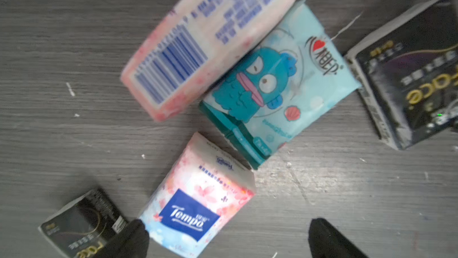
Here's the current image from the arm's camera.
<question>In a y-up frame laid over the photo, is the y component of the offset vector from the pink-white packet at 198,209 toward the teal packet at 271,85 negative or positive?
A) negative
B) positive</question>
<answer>B) positive</answer>
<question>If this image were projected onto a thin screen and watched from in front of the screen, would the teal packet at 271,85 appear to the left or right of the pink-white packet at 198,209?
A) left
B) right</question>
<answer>B) right</answer>
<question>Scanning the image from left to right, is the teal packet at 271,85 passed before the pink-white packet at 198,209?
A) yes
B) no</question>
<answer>B) no</answer>
